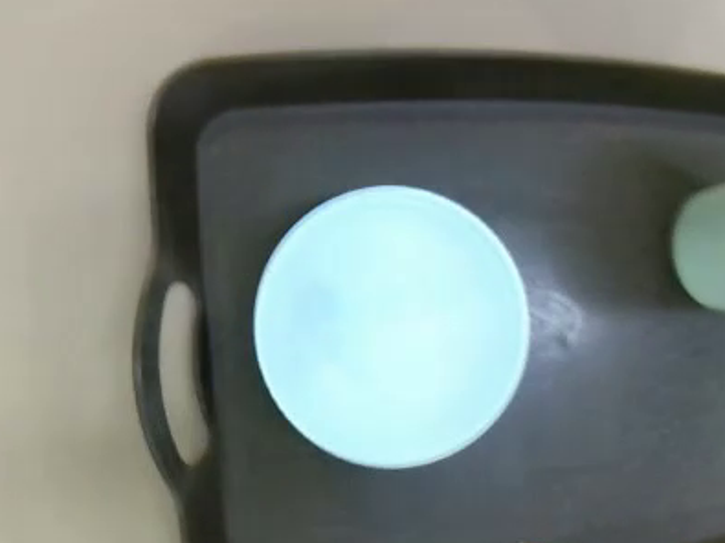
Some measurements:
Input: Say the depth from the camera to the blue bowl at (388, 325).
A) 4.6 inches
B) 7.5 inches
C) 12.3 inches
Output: C
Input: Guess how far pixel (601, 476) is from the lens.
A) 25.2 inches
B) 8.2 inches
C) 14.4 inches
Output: C
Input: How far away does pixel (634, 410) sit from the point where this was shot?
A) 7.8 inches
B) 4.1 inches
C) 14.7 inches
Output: C
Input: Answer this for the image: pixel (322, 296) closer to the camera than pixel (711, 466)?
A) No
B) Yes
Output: B
